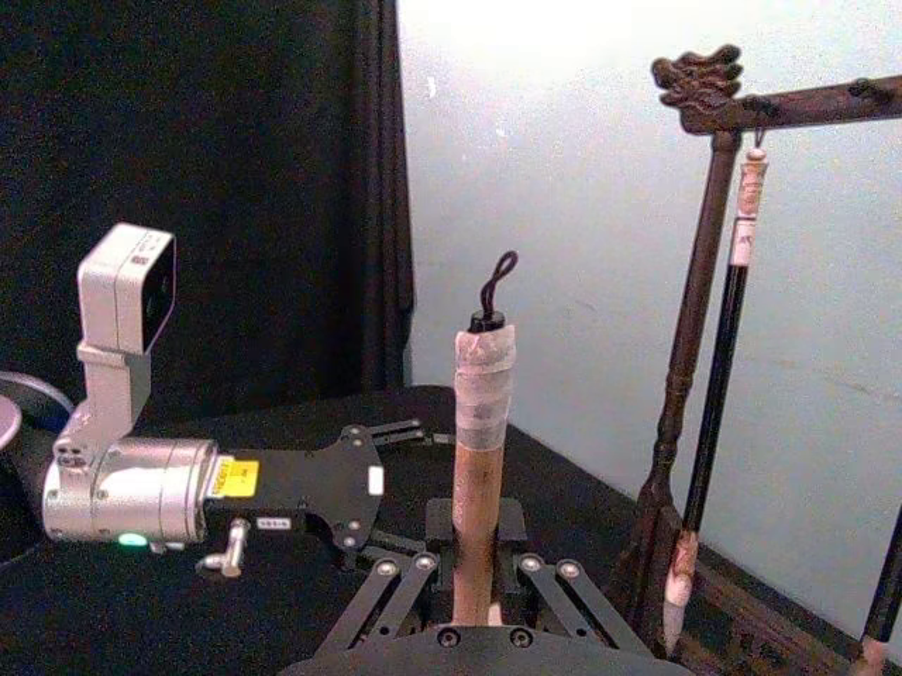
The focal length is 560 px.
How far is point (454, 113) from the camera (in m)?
0.764
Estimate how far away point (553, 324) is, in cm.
64.2
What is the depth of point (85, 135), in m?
0.720
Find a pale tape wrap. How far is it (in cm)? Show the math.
Location: (484, 355)
Edges: (455, 387), (512, 387)
Apparent size = 512 - 455 = 57 px
Physical size ~ 1.3 cm
Distance = focal length * physical size / apparent size = 560 * 1.3 / 57 = 12.8 cm
